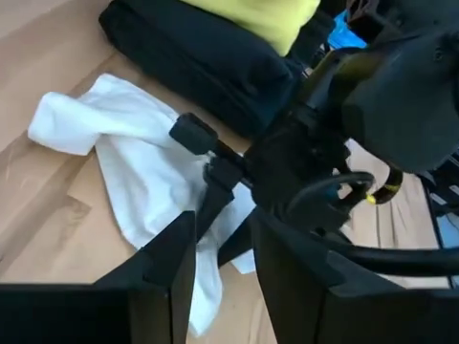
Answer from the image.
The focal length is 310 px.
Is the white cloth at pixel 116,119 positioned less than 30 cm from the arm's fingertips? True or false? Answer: true
